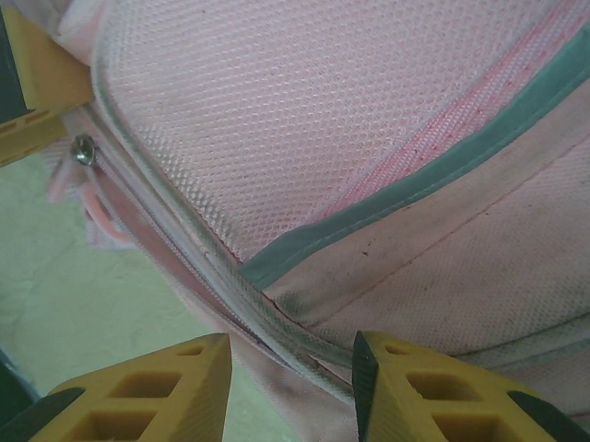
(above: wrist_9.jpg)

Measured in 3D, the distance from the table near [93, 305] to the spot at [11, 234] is 11.4 centimetres.
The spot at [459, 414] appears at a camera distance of 5.9 centimetres.
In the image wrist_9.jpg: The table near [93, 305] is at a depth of 23.5 centimetres.
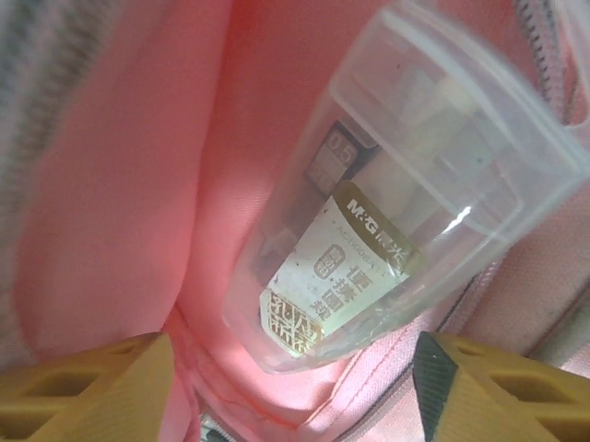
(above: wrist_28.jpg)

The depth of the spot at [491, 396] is 6.2 centimetres.
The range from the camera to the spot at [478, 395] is 6.5 centimetres.
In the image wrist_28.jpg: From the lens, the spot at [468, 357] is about 7.7 centimetres away.
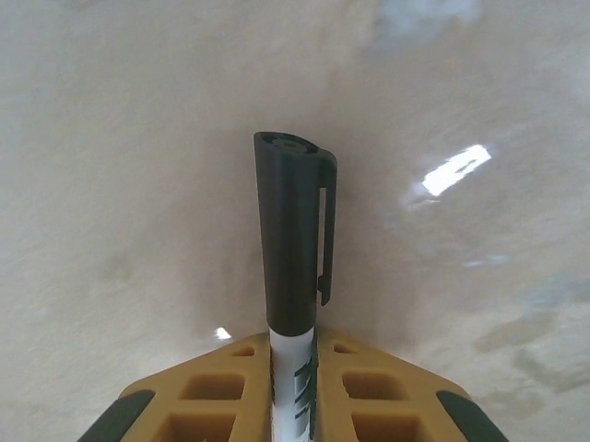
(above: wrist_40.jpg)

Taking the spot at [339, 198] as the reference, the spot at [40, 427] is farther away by 3.6 centimetres.
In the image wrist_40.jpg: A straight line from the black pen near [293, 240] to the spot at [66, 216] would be 5.1 centimetres long.
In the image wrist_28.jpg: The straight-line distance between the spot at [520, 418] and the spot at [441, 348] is 2.4 centimetres.
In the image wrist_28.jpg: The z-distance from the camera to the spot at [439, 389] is 8.0 centimetres.
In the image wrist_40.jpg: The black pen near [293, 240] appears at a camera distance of 6.5 centimetres.
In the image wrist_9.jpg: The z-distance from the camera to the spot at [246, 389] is 18.3 centimetres.
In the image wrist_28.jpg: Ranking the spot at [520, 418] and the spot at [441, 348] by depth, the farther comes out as the spot at [441, 348].
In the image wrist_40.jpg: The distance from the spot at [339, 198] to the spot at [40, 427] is 11.7 centimetres.
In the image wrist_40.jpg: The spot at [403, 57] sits 6.2 centimetres from the camera.
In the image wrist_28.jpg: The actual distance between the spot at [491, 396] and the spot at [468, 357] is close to 1.5 centimetres.
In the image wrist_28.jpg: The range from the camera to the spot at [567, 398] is 6.3 centimetres.
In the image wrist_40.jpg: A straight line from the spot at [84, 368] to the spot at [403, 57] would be 10.9 centimetres long.
